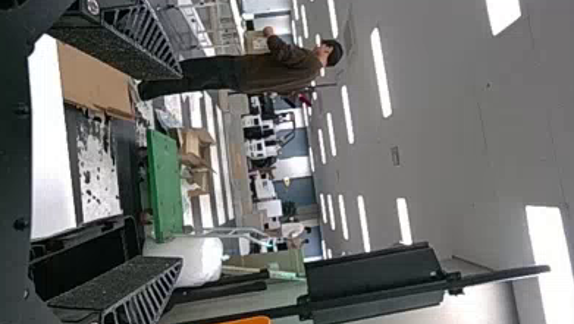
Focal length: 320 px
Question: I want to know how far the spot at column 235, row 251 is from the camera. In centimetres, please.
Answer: Around 605.7 cm.

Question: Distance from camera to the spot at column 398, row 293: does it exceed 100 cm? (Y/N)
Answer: Y.

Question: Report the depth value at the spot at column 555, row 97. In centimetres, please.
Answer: Around 175.5 cm.

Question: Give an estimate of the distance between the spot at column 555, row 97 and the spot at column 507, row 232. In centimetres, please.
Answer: Around 105.0 cm.

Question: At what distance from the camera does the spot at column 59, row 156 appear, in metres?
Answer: Around 0.546 m.

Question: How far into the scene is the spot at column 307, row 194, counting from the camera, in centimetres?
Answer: Around 923.8 cm.

